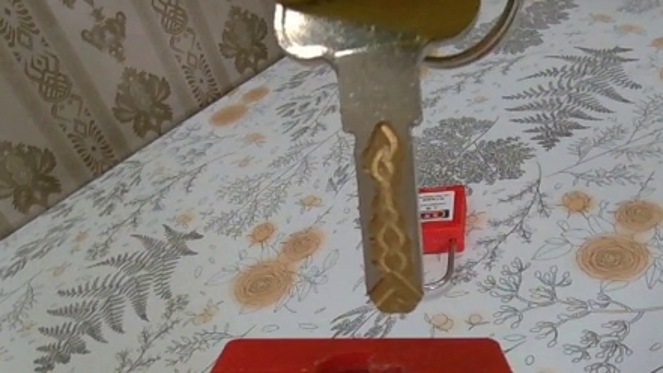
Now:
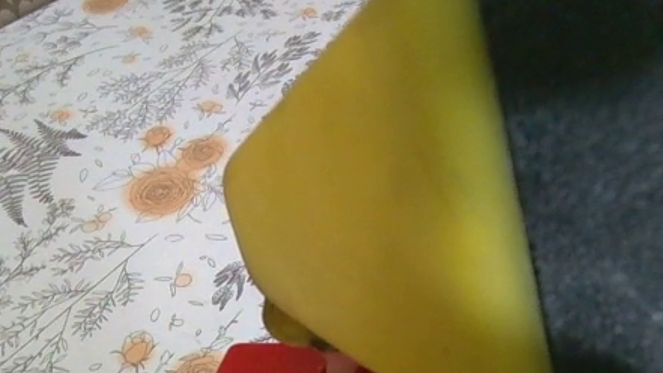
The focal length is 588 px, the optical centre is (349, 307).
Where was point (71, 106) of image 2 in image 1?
[193, 209]
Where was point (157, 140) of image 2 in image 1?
[262, 236]
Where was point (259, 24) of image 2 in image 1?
hidden
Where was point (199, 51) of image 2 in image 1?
[304, 150]
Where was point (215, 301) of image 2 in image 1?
out of view
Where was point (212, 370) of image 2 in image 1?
out of view
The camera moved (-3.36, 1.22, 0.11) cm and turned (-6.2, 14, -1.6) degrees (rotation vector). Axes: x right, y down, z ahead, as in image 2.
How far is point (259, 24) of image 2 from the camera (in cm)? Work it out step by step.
Match in image 1: hidden, so can't triangulate
Depth by eye ≈ 48.7 cm
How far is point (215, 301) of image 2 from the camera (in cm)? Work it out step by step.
Match in image 1: out of view, so can't triangulate
Depth by eye ≈ 31.4 cm
